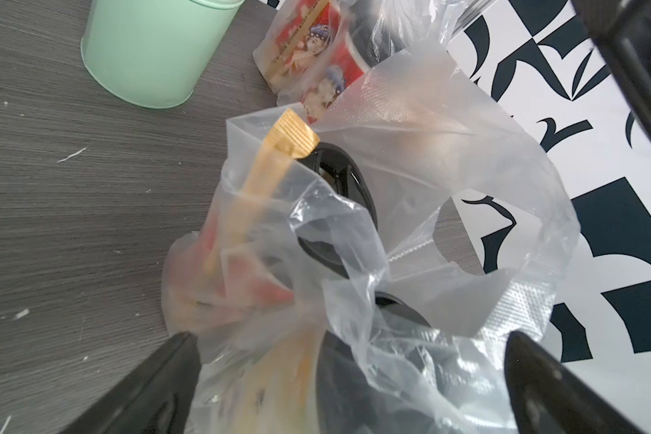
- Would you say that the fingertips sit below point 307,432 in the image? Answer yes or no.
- no
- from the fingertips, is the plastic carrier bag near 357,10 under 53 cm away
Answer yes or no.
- yes
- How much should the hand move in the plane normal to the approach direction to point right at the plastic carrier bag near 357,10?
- 1.5 cm right / 8.1 cm up
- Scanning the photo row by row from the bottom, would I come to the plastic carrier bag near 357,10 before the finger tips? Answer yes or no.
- no
